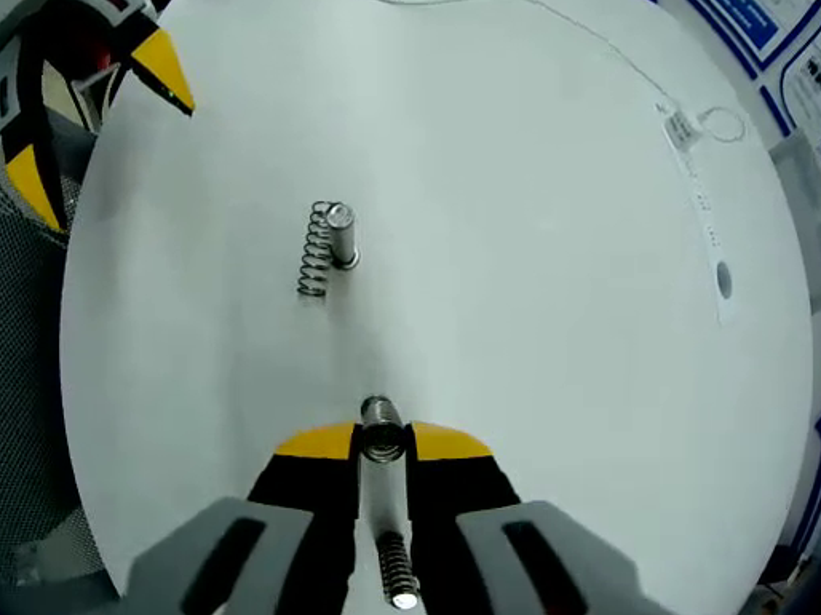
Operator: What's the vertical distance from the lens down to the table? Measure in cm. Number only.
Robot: 18.1
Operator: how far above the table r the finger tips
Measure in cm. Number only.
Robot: 4.4
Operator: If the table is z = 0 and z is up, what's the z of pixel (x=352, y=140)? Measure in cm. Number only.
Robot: 0.0
